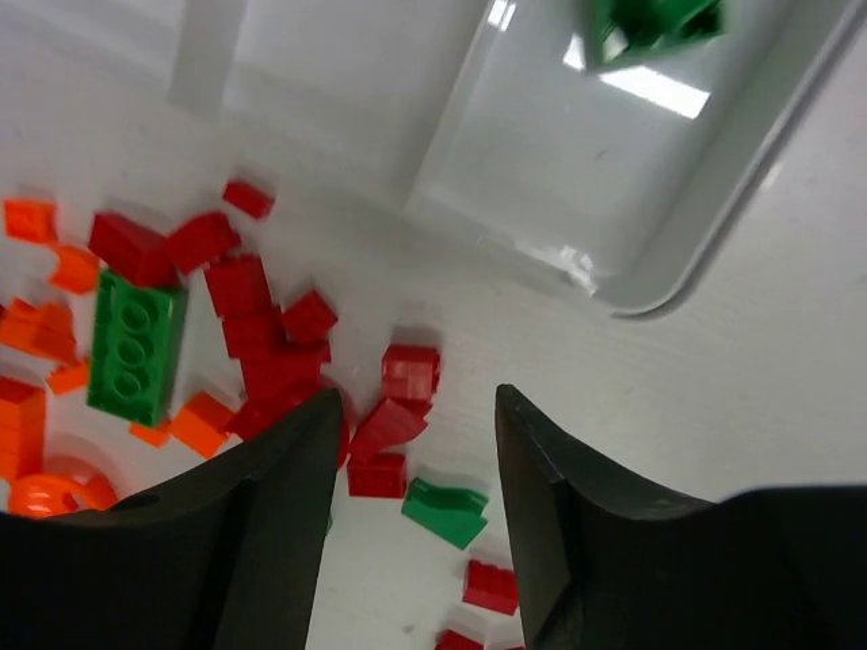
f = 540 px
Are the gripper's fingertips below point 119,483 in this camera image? No.
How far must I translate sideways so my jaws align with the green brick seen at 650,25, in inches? 2.4 inches right, more or less.
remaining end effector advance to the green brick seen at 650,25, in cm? 6.9 centimeters from the fingertips.
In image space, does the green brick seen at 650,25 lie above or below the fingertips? The green brick seen at 650,25 appears above the fingertips in the 2D image.
